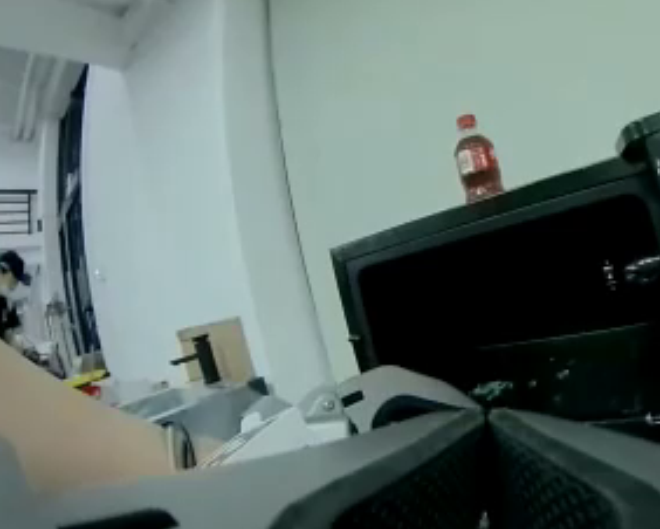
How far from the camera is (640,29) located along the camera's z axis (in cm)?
50.7

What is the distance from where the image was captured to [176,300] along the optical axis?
167.6 cm

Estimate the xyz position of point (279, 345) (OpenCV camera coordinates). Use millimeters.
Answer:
(-175, 268, 1248)

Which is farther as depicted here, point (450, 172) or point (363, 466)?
point (450, 172)

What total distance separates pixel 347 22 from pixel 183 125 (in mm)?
830

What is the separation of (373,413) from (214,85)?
58.49 inches

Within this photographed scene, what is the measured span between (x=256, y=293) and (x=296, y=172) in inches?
18.47

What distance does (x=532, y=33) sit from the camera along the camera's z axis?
2.310ft

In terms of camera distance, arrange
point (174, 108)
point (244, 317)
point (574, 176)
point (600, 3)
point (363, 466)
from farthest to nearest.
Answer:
point (174, 108) → point (244, 317) → point (600, 3) → point (574, 176) → point (363, 466)

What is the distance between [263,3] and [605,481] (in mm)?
1950

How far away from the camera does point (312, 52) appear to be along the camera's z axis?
4.222 feet

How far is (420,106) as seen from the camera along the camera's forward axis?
3.166ft

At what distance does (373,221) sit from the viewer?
3.673 feet

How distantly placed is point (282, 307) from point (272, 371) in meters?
0.214

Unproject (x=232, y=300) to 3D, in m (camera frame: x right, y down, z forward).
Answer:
(-0.341, 0.125, 1.317)

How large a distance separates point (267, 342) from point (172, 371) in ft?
2.918

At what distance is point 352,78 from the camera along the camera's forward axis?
45.14 inches

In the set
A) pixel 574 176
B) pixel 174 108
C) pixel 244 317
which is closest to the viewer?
pixel 574 176

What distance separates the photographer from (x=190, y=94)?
4.995 feet

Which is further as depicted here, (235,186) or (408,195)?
(235,186)

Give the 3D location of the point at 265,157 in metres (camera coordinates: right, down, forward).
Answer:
(-0.255, -0.394, 1.382)

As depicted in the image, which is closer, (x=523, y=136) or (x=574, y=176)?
(x=574, y=176)

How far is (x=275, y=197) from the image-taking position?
4.506ft
